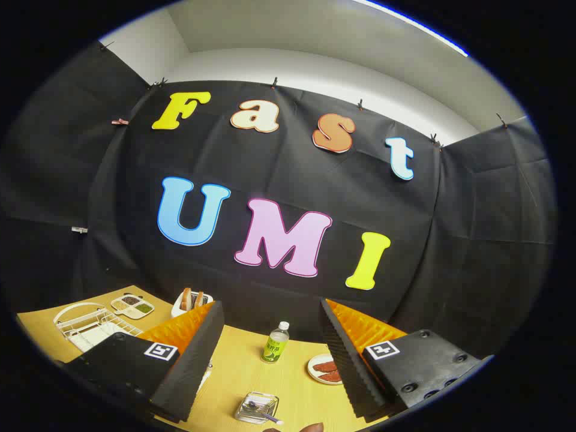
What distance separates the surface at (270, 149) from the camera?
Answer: 80.6 centimetres.
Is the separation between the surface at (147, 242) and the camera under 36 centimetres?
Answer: Nope.
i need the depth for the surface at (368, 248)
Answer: 78.2 centimetres.
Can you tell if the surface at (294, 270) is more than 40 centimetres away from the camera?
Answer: Yep.
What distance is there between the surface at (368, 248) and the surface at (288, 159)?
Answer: 54.9 centimetres.
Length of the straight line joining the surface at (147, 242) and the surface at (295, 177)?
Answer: 75.3 centimetres.
